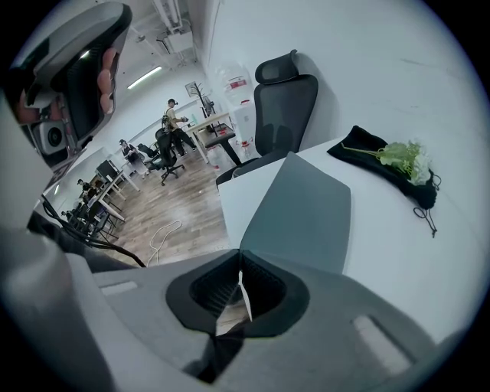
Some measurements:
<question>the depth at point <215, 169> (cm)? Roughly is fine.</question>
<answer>The depth is 164 cm.</answer>
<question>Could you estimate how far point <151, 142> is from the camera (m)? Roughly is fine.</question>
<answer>It's about 4.16 m away.</answer>
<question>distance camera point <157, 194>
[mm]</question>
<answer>Its depth is about 2161 mm.</answer>
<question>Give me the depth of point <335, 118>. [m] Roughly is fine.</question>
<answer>0.40 m.</answer>
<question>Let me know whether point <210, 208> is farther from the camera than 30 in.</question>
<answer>yes</answer>
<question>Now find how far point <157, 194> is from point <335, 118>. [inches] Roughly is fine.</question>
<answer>approx 114 in</answer>
